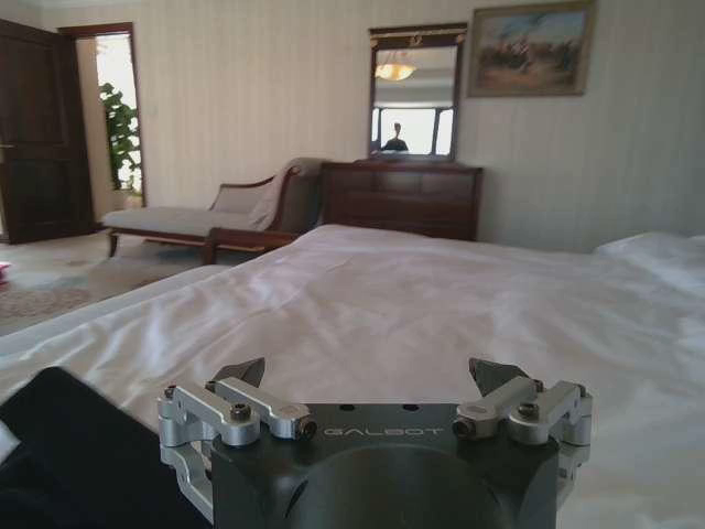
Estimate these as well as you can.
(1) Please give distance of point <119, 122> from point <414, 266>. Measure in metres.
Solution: Approximately 4.79 metres.
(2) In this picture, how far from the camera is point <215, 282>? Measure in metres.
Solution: Approximately 1.00 metres.
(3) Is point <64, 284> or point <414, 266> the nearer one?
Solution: Point <414, 266>.
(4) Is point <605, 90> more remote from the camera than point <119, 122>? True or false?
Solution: False.
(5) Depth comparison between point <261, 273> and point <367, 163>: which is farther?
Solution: Point <367, 163>.
